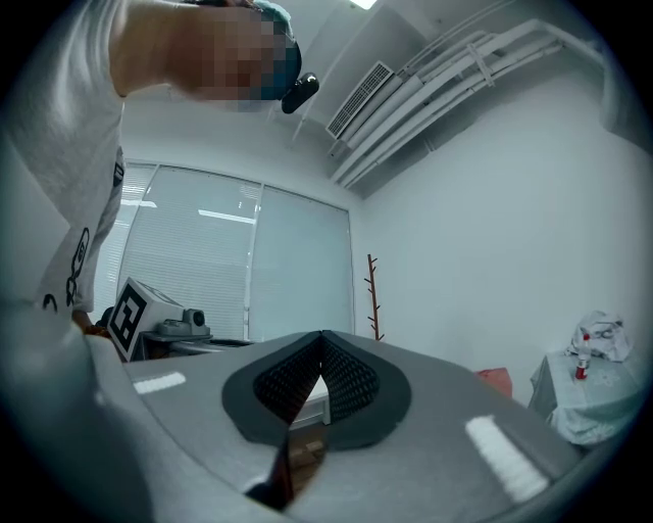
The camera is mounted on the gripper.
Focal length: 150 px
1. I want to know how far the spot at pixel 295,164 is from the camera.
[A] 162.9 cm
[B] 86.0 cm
A
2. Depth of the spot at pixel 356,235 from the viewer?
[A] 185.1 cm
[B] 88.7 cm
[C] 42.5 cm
A
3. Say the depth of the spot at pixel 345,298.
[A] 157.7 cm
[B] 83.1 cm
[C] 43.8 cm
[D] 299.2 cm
A
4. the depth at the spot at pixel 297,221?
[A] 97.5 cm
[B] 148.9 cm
B
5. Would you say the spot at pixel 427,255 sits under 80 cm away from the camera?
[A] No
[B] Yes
A
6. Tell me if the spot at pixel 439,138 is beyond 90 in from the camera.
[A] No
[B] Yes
A
